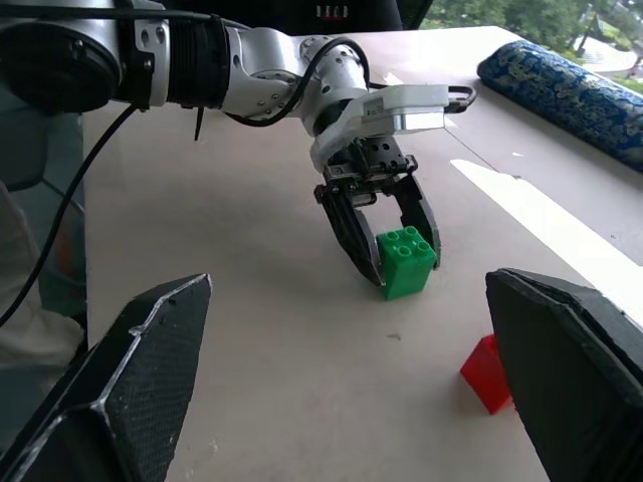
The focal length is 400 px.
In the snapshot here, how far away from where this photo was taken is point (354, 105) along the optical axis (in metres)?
0.255

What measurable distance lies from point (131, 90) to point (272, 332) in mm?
186

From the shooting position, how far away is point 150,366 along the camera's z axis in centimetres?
6.8

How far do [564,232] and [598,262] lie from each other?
0.040 m

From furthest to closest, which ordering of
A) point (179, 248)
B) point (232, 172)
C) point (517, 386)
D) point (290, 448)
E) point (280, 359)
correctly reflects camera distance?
point (232, 172) → point (179, 248) → point (280, 359) → point (290, 448) → point (517, 386)

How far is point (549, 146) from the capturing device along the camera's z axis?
491 mm

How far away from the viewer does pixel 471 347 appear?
25.7 cm

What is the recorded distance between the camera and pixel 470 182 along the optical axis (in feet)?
1.346

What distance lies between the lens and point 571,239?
1.180 ft

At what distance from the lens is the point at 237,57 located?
28.0 cm

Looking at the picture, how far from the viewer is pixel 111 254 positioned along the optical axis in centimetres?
29.0

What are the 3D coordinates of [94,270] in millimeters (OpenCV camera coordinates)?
(-156, 21, 278)

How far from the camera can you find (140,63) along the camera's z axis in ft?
0.825

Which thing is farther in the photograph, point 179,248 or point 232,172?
point 232,172

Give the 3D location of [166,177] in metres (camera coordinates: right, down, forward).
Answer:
(-0.138, -0.059, 0.364)

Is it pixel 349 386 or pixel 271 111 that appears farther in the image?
pixel 271 111

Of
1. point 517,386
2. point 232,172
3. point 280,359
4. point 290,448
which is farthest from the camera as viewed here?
point 232,172

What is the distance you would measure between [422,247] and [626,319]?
20.4 centimetres

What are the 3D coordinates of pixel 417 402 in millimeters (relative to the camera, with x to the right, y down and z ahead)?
(58, 93, 228)

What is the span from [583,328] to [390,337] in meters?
0.198

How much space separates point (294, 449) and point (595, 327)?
0.177 meters

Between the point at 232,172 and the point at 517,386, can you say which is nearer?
the point at 517,386

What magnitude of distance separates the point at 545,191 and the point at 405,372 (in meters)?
0.292
